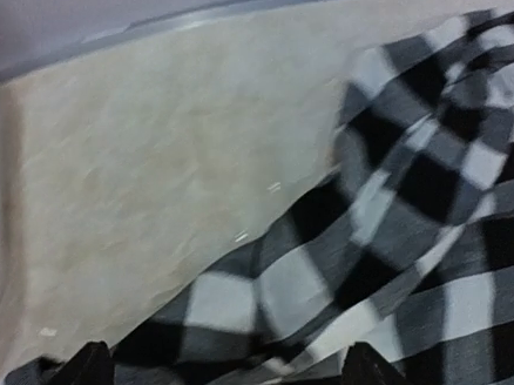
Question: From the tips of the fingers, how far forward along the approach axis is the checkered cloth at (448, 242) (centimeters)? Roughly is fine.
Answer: 11

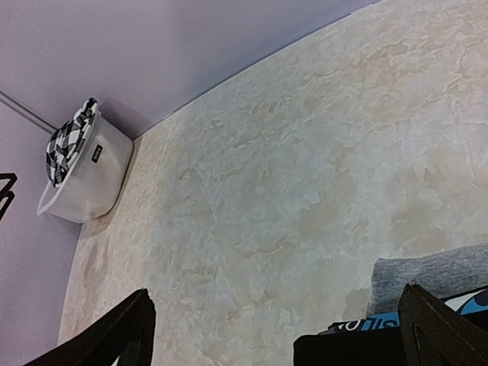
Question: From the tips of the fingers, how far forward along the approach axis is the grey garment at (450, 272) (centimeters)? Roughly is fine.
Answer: 6

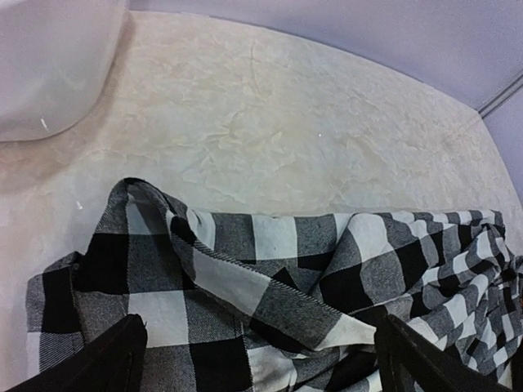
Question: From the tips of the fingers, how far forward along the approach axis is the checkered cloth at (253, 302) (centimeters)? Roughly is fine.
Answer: 4

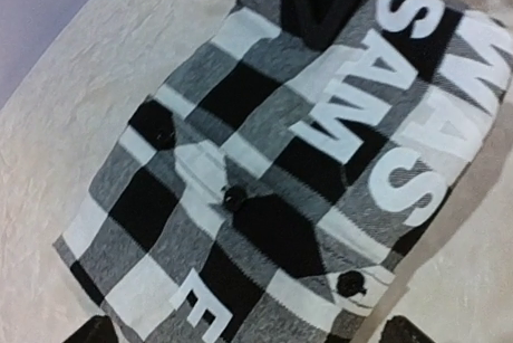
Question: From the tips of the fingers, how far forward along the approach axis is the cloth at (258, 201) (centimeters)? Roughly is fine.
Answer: 9

